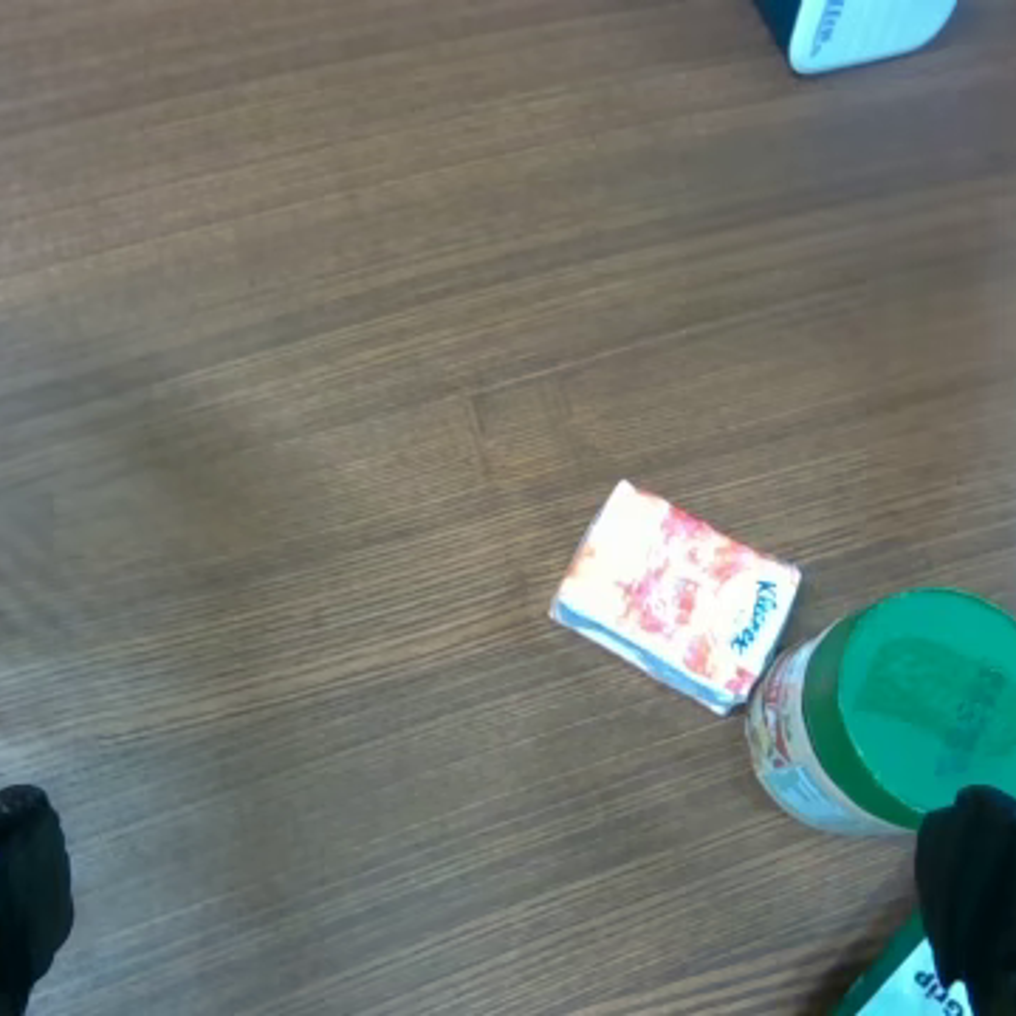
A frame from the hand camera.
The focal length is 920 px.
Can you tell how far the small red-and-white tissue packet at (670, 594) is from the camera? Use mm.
316

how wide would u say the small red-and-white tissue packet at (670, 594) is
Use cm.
7.4

